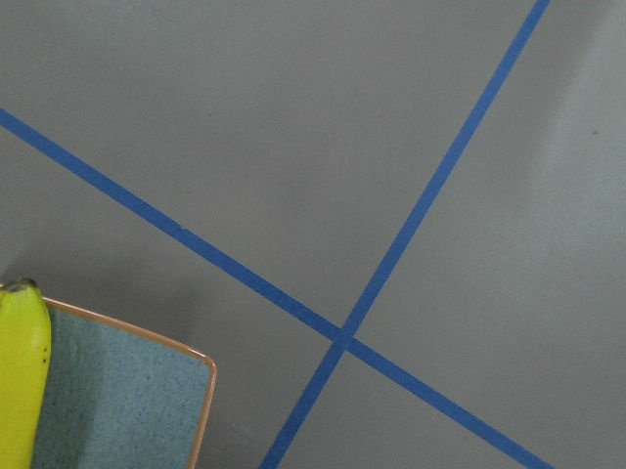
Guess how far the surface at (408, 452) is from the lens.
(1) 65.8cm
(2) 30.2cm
(2) 30.2cm
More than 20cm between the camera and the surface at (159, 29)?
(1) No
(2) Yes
(2) Yes
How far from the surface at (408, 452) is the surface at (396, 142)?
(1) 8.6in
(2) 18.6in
(1) 8.6in
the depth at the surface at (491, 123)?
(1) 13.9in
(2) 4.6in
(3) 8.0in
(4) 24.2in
(1) 13.9in
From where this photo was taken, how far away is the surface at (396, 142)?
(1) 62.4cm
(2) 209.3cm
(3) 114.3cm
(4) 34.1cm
(4) 34.1cm
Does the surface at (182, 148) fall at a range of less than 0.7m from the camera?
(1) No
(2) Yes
(2) Yes
